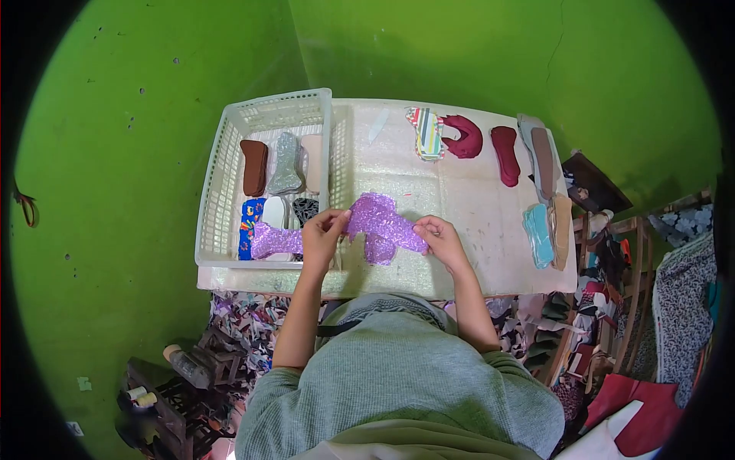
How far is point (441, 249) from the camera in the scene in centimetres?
39.9

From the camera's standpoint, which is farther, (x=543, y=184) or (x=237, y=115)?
(x=543, y=184)

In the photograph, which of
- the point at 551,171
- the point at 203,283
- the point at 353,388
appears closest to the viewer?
the point at 353,388

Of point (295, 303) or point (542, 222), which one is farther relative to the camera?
point (542, 222)

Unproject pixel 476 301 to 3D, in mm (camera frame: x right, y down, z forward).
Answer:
(183, 131, 375)

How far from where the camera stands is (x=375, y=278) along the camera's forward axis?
0.553m

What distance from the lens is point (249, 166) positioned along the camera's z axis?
1.826ft

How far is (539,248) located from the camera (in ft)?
1.802

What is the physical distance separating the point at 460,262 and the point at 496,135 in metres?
0.475

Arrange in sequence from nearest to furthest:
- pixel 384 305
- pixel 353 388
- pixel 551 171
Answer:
pixel 353 388 → pixel 384 305 → pixel 551 171

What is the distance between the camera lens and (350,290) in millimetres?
544

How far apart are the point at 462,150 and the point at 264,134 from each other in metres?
0.596

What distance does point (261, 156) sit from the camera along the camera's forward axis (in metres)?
0.565

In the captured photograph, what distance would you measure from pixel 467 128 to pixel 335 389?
0.725 meters

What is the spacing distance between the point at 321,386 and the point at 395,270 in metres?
0.380

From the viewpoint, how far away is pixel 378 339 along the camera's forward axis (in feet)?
0.852

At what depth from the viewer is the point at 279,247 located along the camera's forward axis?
0.522 metres

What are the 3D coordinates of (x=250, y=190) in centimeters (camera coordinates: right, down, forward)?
(-31.8, -9.5, 54.5)

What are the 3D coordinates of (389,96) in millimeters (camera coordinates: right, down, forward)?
(85, -711, 1136)

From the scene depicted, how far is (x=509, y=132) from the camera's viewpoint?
0.615 metres

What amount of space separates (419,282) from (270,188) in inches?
17.23

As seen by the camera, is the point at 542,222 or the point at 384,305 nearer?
the point at 384,305

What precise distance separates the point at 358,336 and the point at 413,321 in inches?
3.92
